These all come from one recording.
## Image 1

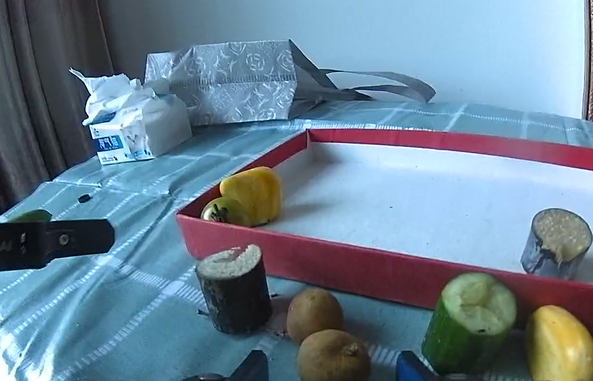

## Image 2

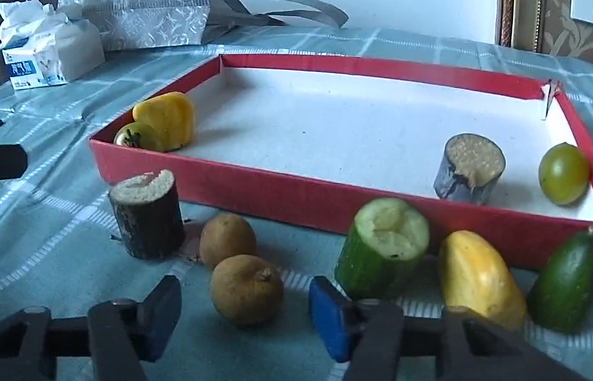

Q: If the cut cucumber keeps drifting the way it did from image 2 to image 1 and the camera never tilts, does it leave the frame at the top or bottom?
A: Bottom
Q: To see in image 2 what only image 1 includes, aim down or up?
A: Up
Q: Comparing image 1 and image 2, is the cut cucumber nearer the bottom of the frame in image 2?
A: No
